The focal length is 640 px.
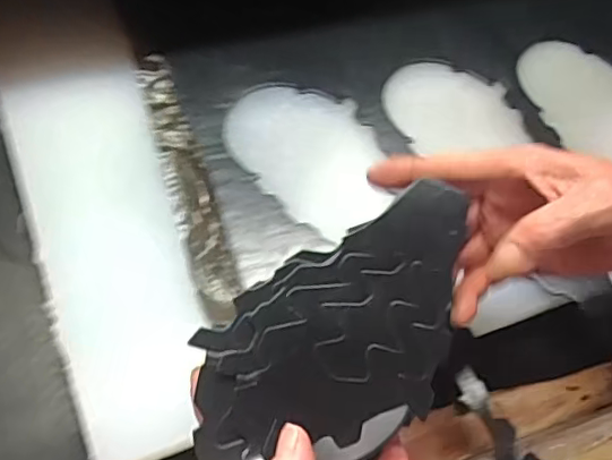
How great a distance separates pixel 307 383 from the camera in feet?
1.037

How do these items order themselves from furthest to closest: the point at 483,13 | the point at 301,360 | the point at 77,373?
1. the point at 483,13
2. the point at 77,373
3. the point at 301,360

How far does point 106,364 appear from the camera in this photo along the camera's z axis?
38.4 centimetres

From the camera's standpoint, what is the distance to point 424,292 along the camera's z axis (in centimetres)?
32.4

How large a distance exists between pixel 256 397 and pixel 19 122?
0.271 meters

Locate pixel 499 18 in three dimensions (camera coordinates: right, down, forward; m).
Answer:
(0.174, -0.187, 0.571)

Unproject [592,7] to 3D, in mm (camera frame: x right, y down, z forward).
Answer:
(269, -207, 591)

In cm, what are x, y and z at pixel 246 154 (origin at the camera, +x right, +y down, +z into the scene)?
(-4.1, -5.2, 46.1)

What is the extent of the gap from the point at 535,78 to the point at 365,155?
0.156m

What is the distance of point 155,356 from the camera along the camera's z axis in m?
0.389

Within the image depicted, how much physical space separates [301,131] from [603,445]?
0.295m

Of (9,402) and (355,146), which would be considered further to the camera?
(355,146)

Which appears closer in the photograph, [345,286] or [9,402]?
[345,286]

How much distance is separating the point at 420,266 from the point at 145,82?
26.5 cm

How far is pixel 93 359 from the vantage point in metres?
0.384

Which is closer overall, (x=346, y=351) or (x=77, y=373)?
(x=346, y=351)

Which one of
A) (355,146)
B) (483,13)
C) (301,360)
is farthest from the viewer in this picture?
(483,13)

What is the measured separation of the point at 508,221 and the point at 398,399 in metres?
0.115

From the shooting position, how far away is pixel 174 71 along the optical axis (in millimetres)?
484

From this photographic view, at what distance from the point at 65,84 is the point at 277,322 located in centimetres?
26.7

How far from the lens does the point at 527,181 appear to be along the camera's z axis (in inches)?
13.00

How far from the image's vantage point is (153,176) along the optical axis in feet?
1.459

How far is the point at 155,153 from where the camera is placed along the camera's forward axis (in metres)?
0.452
